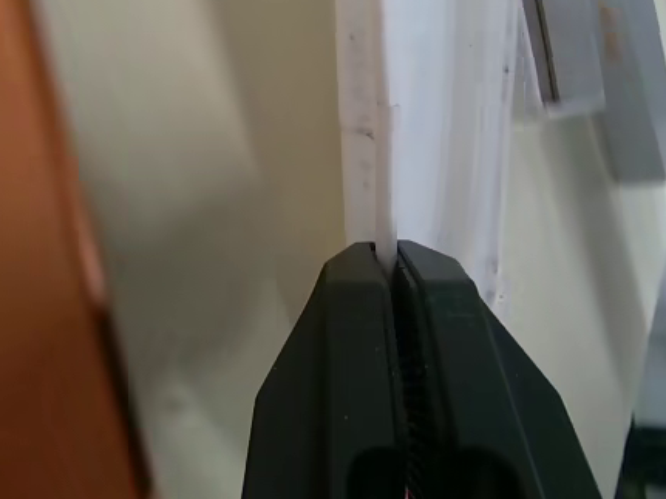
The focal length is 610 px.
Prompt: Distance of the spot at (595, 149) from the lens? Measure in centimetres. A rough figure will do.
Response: It's roughly 32 centimetres from the lens.

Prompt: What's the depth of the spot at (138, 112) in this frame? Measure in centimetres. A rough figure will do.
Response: Depth: 10 centimetres.

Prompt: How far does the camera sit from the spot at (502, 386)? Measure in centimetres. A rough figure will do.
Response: Its depth is about 6 centimetres.

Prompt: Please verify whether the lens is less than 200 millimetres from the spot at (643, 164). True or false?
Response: false

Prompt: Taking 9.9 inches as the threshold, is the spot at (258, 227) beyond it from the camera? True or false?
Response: false

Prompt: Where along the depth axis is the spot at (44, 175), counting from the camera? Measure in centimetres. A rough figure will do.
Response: I'd say 8 centimetres.

